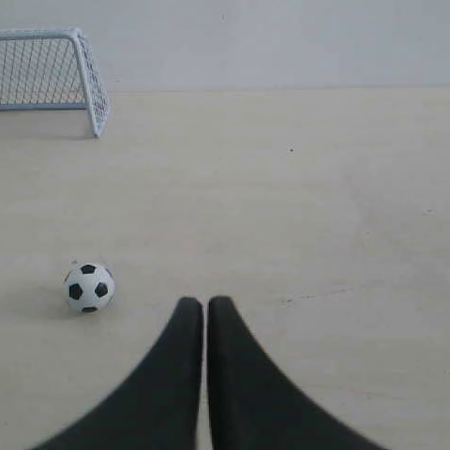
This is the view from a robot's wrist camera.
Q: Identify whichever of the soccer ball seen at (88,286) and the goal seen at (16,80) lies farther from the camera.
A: The goal
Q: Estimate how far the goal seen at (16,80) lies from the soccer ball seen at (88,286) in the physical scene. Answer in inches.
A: 17.9 inches
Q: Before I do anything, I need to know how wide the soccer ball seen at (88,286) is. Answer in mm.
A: 34 millimetres
